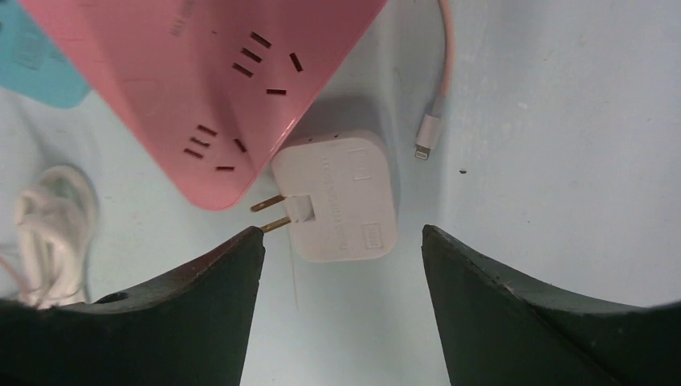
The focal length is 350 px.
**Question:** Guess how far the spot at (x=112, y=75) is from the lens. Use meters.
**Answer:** Maybe 0.122 m.

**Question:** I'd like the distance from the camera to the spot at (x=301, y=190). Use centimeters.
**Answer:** It's 16.7 cm away.

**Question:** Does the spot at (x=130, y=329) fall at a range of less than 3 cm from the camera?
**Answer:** no

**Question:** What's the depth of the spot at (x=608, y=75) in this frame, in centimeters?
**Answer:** Roughly 14.2 cm.

